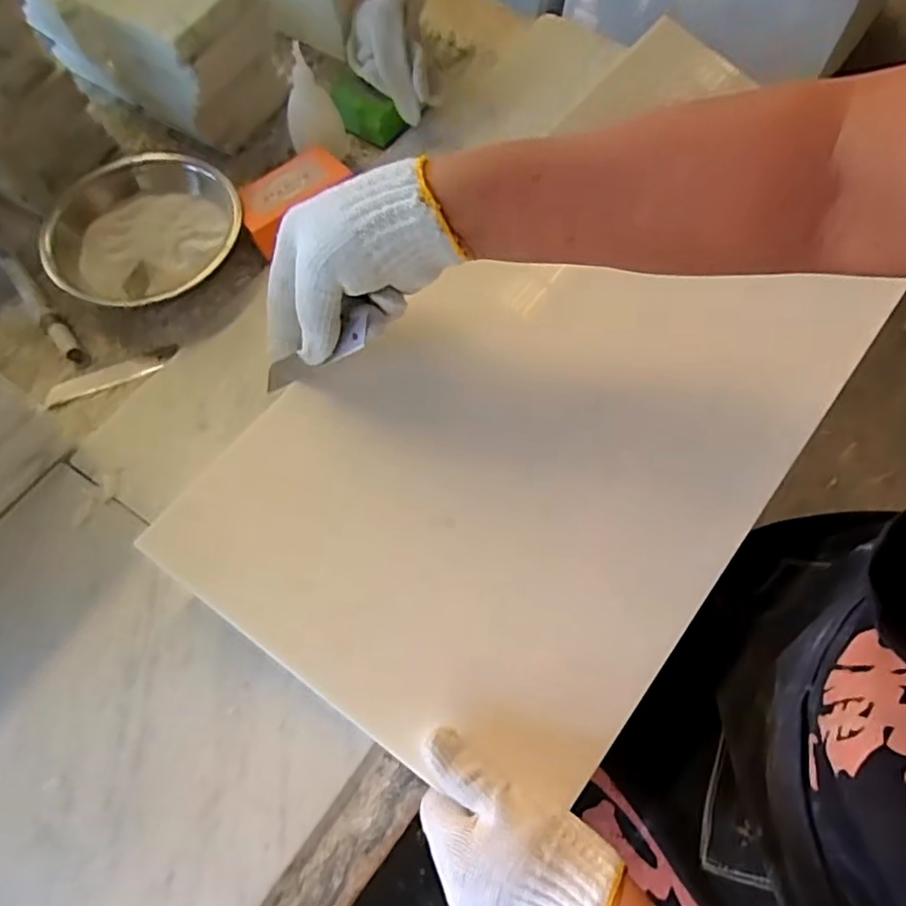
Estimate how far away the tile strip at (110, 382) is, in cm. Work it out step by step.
Endpoints: (44, 398), (176, 354)
Actual size ≈ 10.7 cm
Size in the image = √((176 - 44)² + (398 - 354)²) = 139 px
Focal length ≈ 600 px
Depth = focal length · actual size / size in the image = 600 · 10.7 / 139 = 46.2 cm
